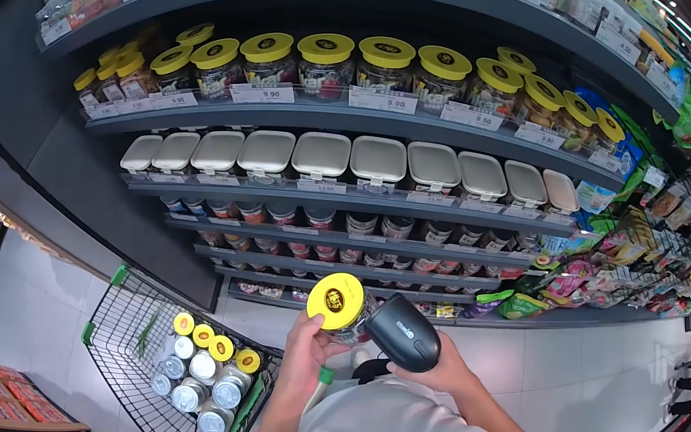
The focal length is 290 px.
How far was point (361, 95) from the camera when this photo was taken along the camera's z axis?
0.398m

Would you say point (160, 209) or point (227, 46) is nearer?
point (227, 46)

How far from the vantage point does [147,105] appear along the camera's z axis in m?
0.413

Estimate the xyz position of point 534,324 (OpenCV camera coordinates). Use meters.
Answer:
(1.147, 0.609, 1.369)

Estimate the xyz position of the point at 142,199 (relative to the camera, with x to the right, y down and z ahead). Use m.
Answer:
(-0.597, -0.061, 0.704)

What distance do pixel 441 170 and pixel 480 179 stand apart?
0.089 meters

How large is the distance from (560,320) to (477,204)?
153.4cm

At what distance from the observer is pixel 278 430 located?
12.20 inches

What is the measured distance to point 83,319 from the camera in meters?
1.318

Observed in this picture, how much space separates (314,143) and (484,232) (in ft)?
1.737

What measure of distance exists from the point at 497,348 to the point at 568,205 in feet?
3.965

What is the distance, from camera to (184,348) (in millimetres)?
813

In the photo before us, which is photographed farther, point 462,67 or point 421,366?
point 462,67

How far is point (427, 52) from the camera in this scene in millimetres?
372

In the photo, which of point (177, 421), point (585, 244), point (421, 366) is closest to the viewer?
point (421, 366)

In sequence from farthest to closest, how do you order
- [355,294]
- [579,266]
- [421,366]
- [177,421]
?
[579,266] → [177,421] → [355,294] → [421,366]

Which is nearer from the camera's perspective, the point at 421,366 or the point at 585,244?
the point at 421,366

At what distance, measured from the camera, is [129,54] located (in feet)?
1.215

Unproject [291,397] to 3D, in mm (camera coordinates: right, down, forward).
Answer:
(-68, 241, 327)

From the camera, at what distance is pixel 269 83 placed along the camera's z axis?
1.297ft

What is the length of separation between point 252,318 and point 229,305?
16.1cm

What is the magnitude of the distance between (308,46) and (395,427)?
20.37 inches

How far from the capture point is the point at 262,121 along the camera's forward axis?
2.118 ft
